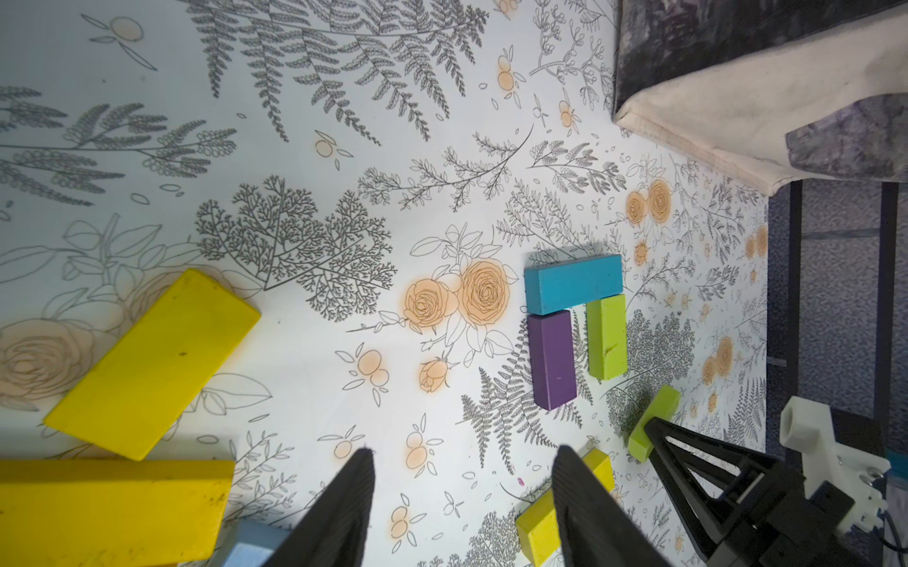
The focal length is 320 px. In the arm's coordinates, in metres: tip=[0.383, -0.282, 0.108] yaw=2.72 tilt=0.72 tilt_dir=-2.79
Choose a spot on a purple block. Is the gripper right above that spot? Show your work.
Purple block: at (546, 327)
Going straight down, the gripper lands at: (370, 385)
Gap right in the image ≈ 0.112 m
Gap up in the image ≈ 0.023 m
Image right, in the arm's axes = (cos(yaw), sin(yaw)) = (cos(2.72), sin(2.72)) = (-0.912, 0.409)
Image up, in the arm's axes = (-sin(yaw), cos(yaw)) = (-0.409, -0.912)
Move = gap right × image right + gap up × image up = 0.112 × (-0.912, 0.409) + 0.023 × (-0.409, -0.912) = (-0.112, 0.025) m
Target = tip + move = (0.383, -0.282) + (-0.112, 0.025) = (0.271, -0.257) m
Distance to move = √((-0.112)² + 0.025²) = 0.115 m
Lined up (within 0.02 m)? 0.115 ≥ 0.02, so no
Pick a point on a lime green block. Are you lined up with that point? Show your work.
Lime green block: at (606, 323)
Going straight down, the gripper lands at: (370, 385)
Gap right in the image ≈ 0.175 m
Gap up in the image ≈ 0.022 m
Image right, in the arm's axes = (cos(yaw), sin(yaw)) = (cos(2.72), sin(2.72)) = (-0.912, 0.409)
Image up, in the arm's axes = (-sin(yaw), cos(yaw)) = (-0.409, -0.912)
Move = gap right × image right + gap up × image up = 0.175 × (-0.912, 0.409) + 0.022 × (-0.409, -0.912) = (-0.169, 0.052) m
Target = tip + move = (0.383, -0.282) + (-0.169, 0.052) = (0.214, -0.230) m
Distance to move = √((-0.169)² + 0.052²) = 0.177 m
Lined up (within 0.02 m)? 0.177 ≥ 0.02, so no
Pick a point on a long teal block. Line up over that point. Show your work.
Long teal block: at (569, 284)
Going straight down, the gripper lands at: (370, 385)
Gap right in the image ≈ 0.132 m
Gap up in the image ≈ 0.049 m
Image right, in the arm's axes = (cos(yaw), sin(yaw)) = (cos(2.72), sin(2.72)) = (-0.912, 0.409)
Image up, in the arm's axes = (-sin(yaw), cos(yaw)) = (-0.409, -0.912)
Move = gap right × image right + gap up × image up = 0.132 × (-0.912, 0.409) + 0.049 × (-0.409, -0.912) = (-0.140, 0.009) m
Target = tip + move = (0.383, -0.282) + (-0.140, 0.009) = (0.243, -0.273) m
Distance to move = √((-0.140)² + 0.009²) = 0.140 m
Already lined up (within 0.02 m)? 0.140 ≥ 0.02, so no
